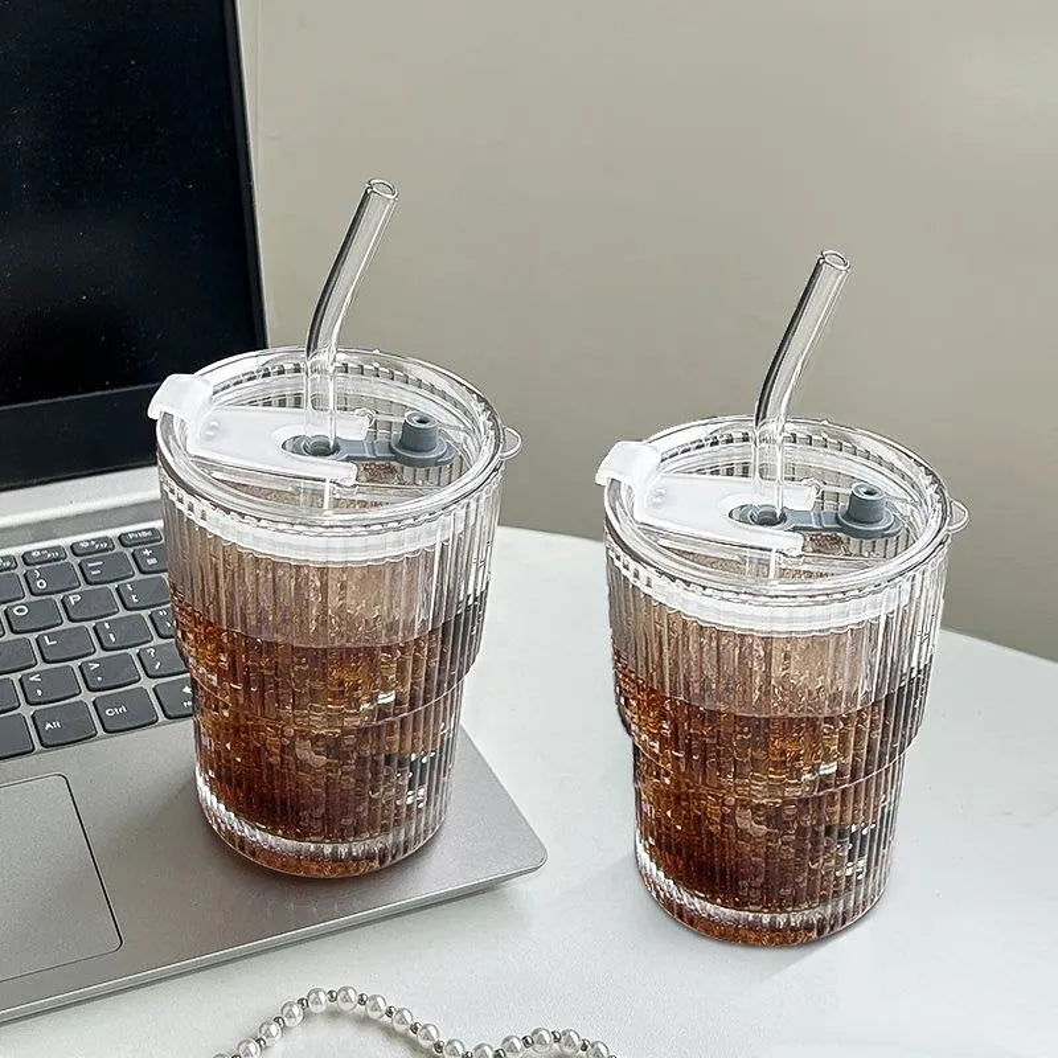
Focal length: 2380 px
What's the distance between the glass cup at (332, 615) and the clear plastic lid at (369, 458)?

5.3 cm.

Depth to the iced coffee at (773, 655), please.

59.2 cm.

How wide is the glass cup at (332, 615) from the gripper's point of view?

8.1 cm.

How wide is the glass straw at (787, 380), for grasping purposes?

0.8 cm.

